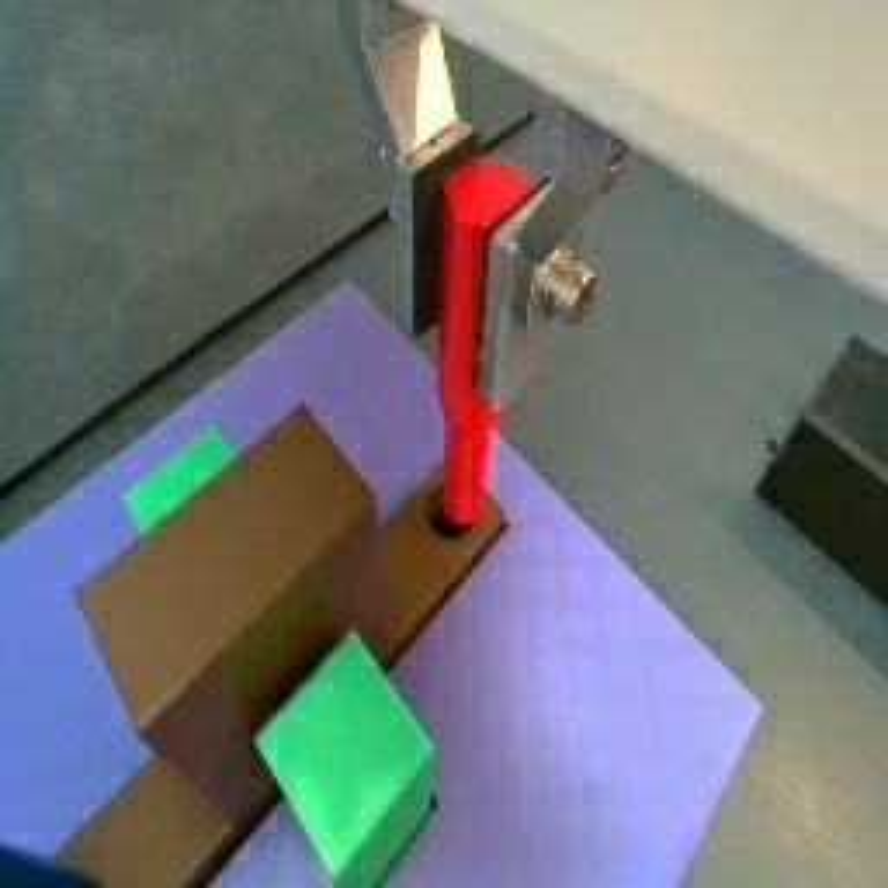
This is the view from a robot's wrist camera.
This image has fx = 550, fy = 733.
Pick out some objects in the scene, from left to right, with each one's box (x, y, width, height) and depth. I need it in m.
- purple board: [0, 284, 760, 604], 0.182 m
- brown block: [56, 756, 187, 132], 0.157 m
- brown block: [80, 409, 305, 413], 0.112 m
- green block: [125, 427, 111, 107], 0.163 m
- green block: [257, 631, 177, 257], 0.126 m
- brown block: [378, 472, 128, 197], 0.198 m
- black box: [756, 336, 132, 268], 0.260 m

